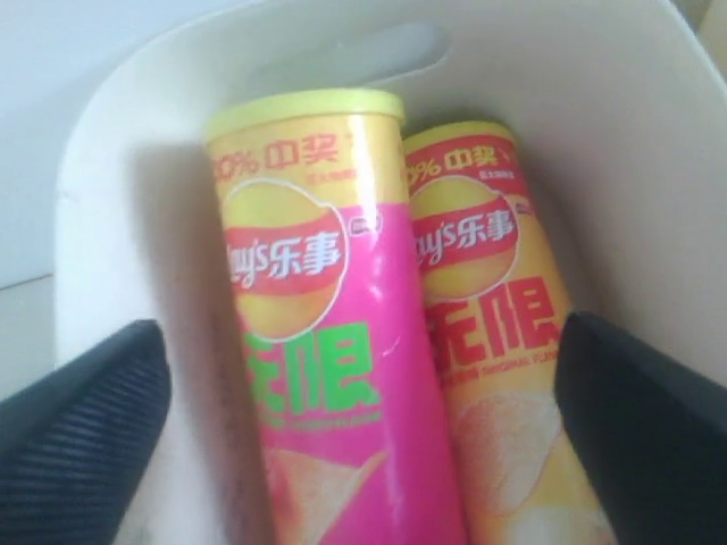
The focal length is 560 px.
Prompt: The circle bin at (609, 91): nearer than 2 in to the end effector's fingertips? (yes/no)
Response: no

